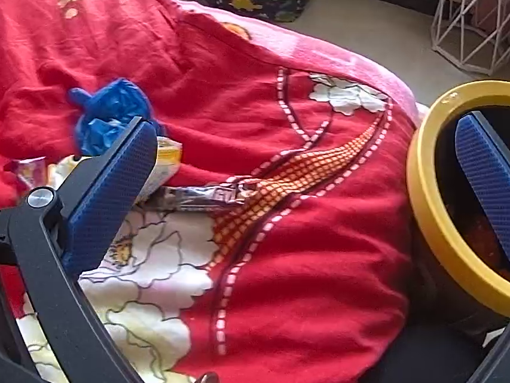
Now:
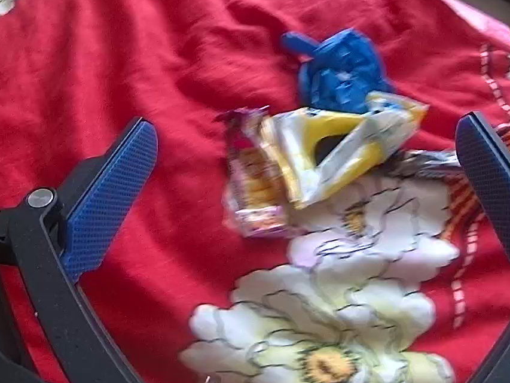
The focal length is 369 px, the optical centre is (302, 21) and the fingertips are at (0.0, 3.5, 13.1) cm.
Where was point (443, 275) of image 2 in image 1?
[203, 304]
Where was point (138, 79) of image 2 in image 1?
out of view
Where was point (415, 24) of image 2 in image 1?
[199, 62]
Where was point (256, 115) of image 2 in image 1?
[32, 164]
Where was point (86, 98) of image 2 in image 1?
out of view
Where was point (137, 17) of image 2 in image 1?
out of view
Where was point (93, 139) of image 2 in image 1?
out of view
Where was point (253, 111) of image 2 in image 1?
[30, 161]
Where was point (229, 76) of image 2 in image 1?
[26, 133]
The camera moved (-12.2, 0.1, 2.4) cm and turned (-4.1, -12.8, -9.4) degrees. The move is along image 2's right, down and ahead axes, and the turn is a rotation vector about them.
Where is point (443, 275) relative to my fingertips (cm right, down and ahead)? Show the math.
In image 1: (203, 304)
Lens distortion: too large to triangulate
Depth by eye ≈ 15.7 cm
Right of the camera ≈ 7.9 cm
Down from the camera ≈ 14.1 cm
Offset = (right, down, depth) - fingertips = (7.9, 14.1, 15.7) - (0.0, 3.5, 13.1) = (7.9, 10.6, 2.6) cm
Between the fingers? no
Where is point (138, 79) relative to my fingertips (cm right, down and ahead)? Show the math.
In image 1: out of view, so can't triangulate
Depth by eye ≈ 21.2 cm
Right of the camera ≈ -10.2 cm
Down from the camera ≈ 3.6 cm
Offset = (right, down, depth) - fingertips = (-10.2, 3.6, 21.2) - (0.0, 3.5, 13.1) = (-10.2, 0.1, 8.1) cm
Between the fingers? no
